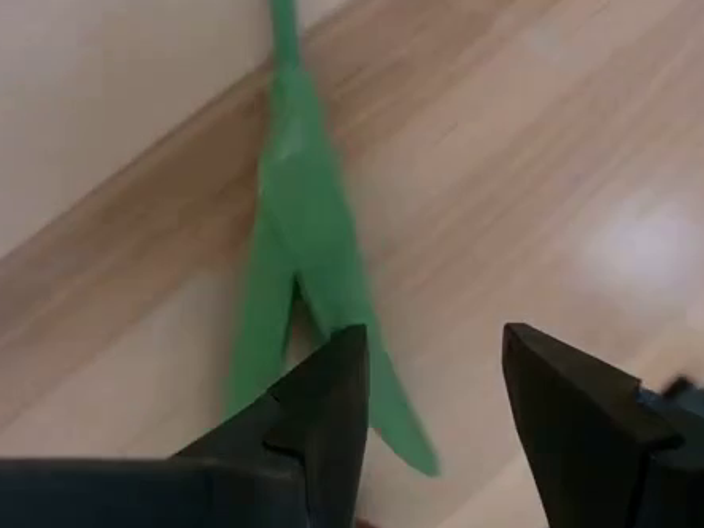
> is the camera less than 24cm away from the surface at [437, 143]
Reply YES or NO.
YES
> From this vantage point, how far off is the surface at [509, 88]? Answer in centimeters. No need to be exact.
12cm
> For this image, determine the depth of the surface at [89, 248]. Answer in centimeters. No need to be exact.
10cm
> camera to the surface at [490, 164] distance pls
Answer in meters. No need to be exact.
0.13m
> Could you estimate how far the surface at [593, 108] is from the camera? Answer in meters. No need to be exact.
0.13m
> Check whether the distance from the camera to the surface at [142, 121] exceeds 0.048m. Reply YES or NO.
YES
